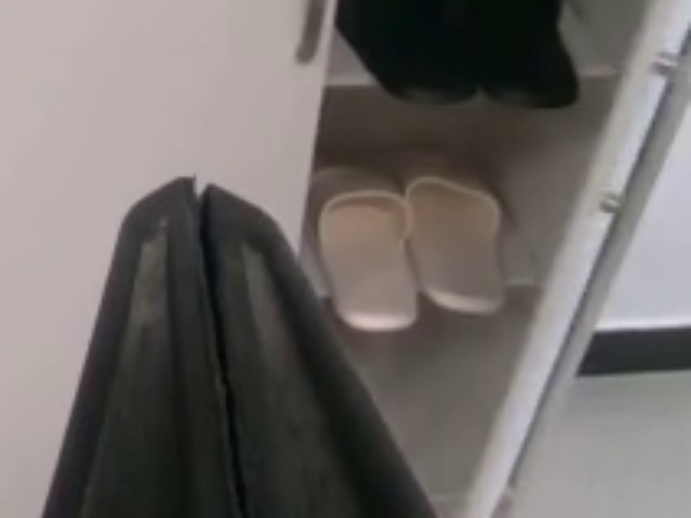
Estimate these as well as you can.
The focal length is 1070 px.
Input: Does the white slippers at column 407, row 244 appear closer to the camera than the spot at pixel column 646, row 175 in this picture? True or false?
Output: false
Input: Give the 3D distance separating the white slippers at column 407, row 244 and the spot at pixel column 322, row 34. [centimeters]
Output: 29.8
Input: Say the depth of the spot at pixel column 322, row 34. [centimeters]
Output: 68.6
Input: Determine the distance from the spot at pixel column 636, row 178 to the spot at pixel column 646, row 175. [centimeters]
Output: 0.7
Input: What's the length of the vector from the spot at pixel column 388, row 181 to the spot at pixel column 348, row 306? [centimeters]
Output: 16.1
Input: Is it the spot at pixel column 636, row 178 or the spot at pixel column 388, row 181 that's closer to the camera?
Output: spot at pixel column 636, row 178
